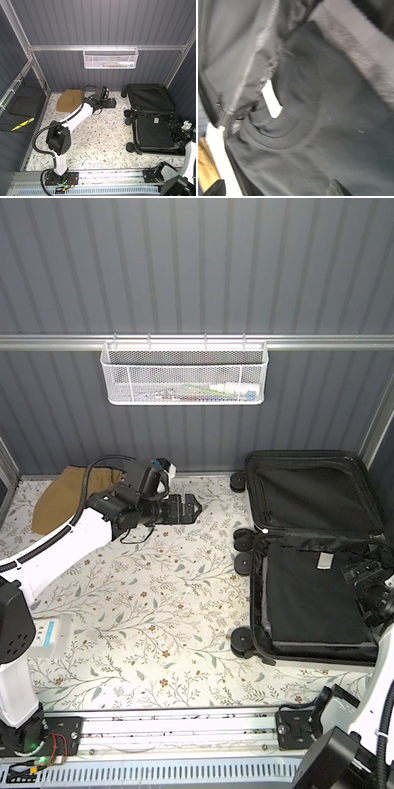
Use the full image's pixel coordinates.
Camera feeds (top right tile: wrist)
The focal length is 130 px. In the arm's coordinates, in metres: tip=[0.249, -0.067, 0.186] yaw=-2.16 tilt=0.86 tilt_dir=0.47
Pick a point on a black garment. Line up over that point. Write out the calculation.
Black garment: pixel (350, 149)
Spot straight below the gripper: (329, 152)
Offset right in the picture ≈ 0.024 m
Offset up in the picture ≈ 0.010 m
Picture right, in the arm's axes = (cos(yaw), sin(yaw)) = (cos(-2.16), sin(-2.16)) = (-0.556, -0.831)
Picture up, in the arm's axes = (-sin(yaw), cos(yaw)) = (0.831, -0.556)
Move = offset right × picture right + offset up × picture up = 0.024 × (-0.556, -0.831) + 0.010 × (0.831, -0.556) = (-0.005, -0.026) m
New position = tip + move = (0.249, -0.067) + (-0.005, -0.026) = (0.244, -0.093) m
Distance to move = √((-0.005)² + (-0.026)²) = 0.026 m
Lined up before moving (within 0.02 m)? 0.026 ≥ 0.02, so no
